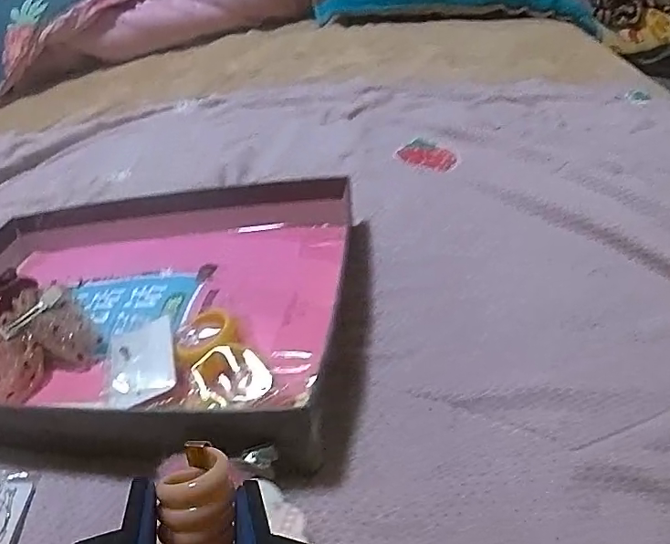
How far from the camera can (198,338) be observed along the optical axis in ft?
1.02

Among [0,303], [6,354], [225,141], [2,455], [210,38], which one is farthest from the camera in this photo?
[210,38]

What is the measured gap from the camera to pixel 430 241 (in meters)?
0.38

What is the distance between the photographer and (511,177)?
0.44 meters

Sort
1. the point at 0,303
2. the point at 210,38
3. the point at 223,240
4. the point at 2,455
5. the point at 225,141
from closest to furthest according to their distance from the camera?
the point at 2,455
the point at 0,303
the point at 223,240
the point at 225,141
the point at 210,38

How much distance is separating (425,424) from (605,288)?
0.16 m

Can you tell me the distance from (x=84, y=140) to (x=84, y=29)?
724 mm

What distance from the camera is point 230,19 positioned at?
50.19 inches

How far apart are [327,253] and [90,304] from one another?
168 millimetres

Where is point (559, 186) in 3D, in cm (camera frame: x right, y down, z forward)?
(18.1, -7.2, 42.2)

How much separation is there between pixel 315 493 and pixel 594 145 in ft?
1.42

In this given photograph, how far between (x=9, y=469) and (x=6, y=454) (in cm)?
1.3

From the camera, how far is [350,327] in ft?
1.04

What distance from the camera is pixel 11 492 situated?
0.23 m

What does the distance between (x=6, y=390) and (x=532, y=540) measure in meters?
0.29

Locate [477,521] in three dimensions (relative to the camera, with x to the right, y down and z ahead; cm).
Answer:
(6.2, 9.6, 20.6)

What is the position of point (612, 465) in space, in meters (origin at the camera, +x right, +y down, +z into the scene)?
(0.128, 0.077, 0.217)

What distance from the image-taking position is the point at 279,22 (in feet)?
4.36

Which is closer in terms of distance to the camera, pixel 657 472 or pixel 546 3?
pixel 657 472

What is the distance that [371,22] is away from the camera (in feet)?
3.80

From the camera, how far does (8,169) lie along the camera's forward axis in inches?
24.49

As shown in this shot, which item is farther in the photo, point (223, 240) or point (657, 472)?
point (223, 240)
